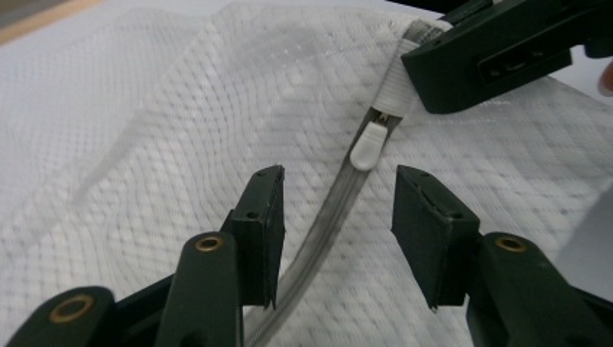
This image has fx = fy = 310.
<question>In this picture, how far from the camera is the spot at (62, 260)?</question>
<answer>It's 15.1 centimeters away.</answer>
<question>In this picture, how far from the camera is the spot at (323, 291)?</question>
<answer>It's 13.2 centimeters away.</answer>
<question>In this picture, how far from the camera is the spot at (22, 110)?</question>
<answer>It's 23.1 centimeters away.</answer>
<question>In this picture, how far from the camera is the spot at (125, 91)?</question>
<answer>It's 23.4 centimeters away.</answer>
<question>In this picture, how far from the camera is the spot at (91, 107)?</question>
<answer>It's 22.6 centimeters away.</answer>
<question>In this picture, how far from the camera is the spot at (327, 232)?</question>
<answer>It's 14.1 centimeters away.</answer>
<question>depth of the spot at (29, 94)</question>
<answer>Somewhere near 24.3 centimeters.</answer>
